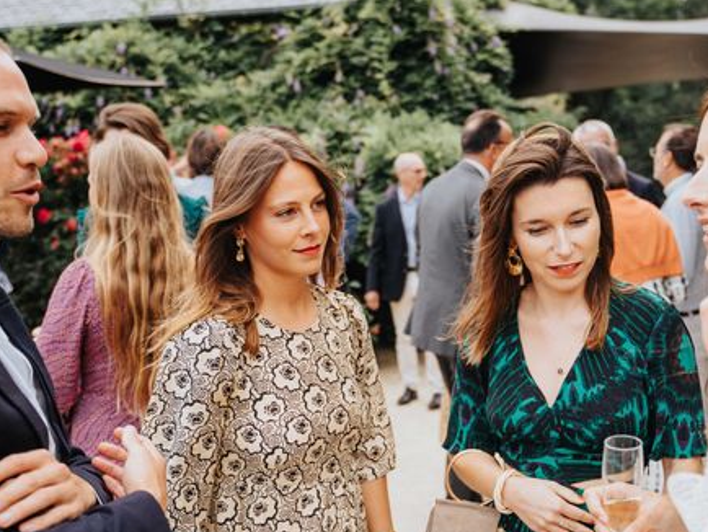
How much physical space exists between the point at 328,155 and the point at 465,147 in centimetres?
418

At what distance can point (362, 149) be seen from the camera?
954cm

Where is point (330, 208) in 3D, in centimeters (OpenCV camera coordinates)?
(-7, -17, 245)

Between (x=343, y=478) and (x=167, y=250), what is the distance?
1.31m

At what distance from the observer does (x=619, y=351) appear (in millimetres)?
2056

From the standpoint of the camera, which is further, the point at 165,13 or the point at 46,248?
the point at 165,13

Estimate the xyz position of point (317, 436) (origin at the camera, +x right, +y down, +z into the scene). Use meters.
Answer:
(-0.10, 0.45, 2.12)

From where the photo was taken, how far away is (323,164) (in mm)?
2374

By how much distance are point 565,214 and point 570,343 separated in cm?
35

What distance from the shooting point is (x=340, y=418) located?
7.17 feet

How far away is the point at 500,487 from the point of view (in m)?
2.06

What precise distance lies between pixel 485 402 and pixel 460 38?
10.3m

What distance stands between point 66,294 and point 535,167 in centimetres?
180

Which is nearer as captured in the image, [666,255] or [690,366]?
[690,366]

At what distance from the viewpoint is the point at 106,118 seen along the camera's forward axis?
4.72 metres

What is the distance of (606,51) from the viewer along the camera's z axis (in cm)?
1264

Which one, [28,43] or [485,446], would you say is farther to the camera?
[28,43]

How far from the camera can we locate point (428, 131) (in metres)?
9.96

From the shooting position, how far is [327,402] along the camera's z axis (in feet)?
7.09

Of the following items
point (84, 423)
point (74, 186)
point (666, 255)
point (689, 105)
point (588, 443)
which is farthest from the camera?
point (689, 105)

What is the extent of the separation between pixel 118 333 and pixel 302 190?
1124 mm

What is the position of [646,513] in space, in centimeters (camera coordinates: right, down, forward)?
(64, 54, 171)

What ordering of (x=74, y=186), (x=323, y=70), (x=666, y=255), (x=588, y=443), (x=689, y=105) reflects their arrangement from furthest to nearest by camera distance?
(x=689, y=105) → (x=323, y=70) → (x=74, y=186) → (x=666, y=255) → (x=588, y=443)
